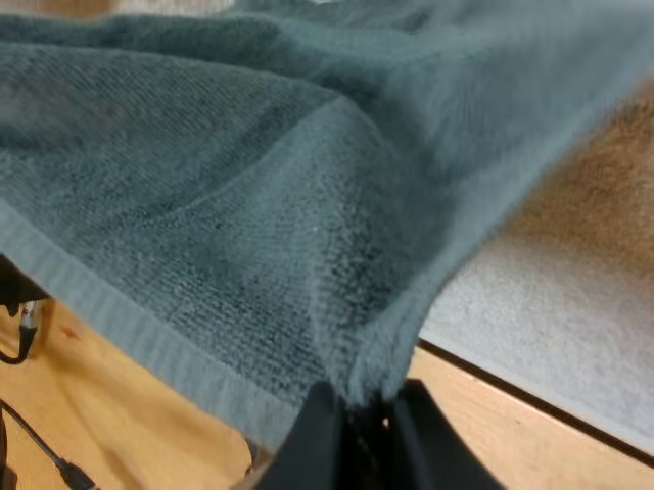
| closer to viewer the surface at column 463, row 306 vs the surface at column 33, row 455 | surface at column 463, row 306 |
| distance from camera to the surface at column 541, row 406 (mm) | 337 |
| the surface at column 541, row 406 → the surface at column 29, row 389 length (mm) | 456 |
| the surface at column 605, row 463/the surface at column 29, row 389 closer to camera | surface at column 605, row 463 |
